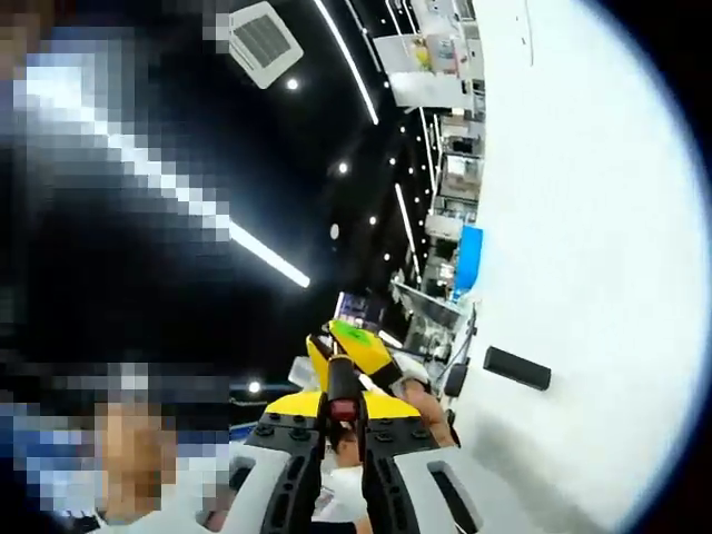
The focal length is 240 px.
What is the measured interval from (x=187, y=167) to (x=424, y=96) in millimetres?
4778

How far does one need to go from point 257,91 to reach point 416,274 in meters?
5.114

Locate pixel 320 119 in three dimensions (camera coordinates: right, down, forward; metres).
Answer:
(-0.359, -2.277, 2.736)

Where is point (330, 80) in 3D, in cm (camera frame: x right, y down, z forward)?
(-23.0, -299.2, 255.5)

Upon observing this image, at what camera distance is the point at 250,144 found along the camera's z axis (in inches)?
81.31

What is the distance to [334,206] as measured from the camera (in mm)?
3476

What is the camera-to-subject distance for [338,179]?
3.395 metres

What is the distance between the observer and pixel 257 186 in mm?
2330

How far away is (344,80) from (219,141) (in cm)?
243.0

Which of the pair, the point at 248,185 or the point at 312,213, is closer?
the point at 248,185

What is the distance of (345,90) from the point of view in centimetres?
286.0

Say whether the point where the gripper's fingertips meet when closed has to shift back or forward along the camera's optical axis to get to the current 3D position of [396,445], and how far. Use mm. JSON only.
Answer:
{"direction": "back", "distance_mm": 66}

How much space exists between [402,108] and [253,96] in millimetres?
4100

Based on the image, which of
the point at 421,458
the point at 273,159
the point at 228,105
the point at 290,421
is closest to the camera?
the point at 421,458

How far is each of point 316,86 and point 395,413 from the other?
364.0 centimetres

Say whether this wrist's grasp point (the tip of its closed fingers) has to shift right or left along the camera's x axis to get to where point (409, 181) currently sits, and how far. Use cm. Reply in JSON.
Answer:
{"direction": "right", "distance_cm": 149.7}

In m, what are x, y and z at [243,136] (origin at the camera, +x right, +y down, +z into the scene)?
(-1.084, -1.517, 1.950)

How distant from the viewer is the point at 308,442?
64 millimetres

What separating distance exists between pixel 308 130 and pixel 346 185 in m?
1.159

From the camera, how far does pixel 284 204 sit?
271.1 centimetres

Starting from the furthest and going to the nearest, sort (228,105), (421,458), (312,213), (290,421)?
1. (312,213)
2. (228,105)
3. (290,421)
4. (421,458)

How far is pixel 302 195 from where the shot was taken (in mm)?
2908

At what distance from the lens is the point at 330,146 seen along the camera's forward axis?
3.067 metres

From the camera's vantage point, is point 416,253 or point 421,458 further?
point 416,253

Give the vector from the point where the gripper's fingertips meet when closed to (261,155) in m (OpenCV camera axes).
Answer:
(-0.952, -1.456, 2.101)

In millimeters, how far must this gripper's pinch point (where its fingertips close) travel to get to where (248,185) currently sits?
2594

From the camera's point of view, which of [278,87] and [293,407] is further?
[278,87]
